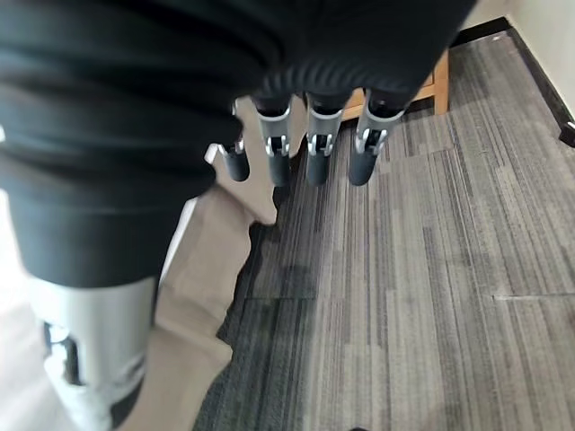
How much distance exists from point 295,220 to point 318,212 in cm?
9.1

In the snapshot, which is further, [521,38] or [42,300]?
[521,38]

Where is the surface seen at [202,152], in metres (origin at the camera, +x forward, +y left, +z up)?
(0.063, 0.016, 0.017)

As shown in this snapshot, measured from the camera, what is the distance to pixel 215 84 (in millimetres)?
54

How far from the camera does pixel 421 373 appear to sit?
0.61 meters

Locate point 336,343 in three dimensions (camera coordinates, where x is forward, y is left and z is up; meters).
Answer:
(0.731, -0.161, -0.294)

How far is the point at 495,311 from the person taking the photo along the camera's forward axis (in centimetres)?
61.7

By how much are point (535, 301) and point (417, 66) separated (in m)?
0.76

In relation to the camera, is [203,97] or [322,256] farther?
[322,256]

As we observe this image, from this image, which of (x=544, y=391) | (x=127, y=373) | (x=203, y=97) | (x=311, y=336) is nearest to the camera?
(x=203, y=97)

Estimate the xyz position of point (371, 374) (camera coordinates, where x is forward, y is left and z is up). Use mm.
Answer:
(657, -225, -337)

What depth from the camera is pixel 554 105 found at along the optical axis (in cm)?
81.4

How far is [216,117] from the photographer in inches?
2.31

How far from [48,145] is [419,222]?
0.89 metres

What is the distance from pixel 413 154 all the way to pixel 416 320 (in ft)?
1.85

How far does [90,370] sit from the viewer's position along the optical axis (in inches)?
2.69

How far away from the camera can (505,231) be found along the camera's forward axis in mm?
697

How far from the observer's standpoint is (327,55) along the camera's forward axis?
0.214 feet

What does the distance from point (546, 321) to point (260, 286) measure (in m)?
0.70

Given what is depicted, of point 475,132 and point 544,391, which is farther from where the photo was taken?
point 475,132

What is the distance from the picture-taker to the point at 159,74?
0.05 meters

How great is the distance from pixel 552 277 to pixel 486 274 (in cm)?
11.7

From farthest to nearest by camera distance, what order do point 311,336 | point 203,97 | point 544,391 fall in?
1. point 311,336
2. point 544,391
3. point 203,97
